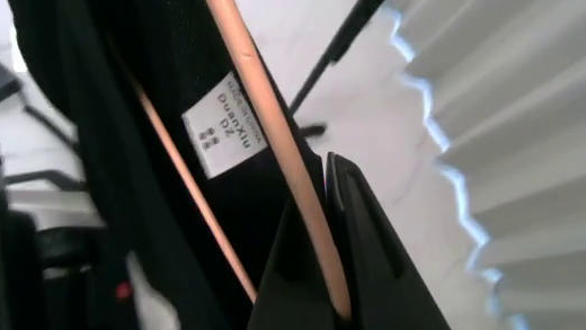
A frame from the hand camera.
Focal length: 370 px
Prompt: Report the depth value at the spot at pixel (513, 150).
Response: 3.7 feet

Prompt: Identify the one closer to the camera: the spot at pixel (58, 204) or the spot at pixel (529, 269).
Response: the spot at pixel (58, 204)

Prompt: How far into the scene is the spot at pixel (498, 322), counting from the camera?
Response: 4.1 feet

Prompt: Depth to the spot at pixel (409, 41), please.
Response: 5.0 feet

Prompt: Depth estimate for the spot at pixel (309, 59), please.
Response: 4.6 feet

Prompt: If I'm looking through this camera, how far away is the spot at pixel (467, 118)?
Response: 4.2 feet

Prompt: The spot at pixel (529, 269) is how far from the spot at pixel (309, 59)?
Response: 3.5 feet

